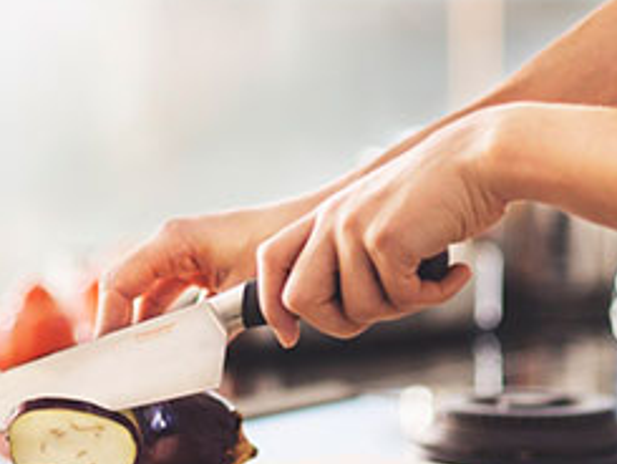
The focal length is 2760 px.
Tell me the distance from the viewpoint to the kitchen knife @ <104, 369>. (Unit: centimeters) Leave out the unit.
141.3

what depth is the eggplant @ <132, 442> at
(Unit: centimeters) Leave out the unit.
138.0

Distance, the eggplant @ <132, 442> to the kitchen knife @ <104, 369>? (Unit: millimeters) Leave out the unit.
50

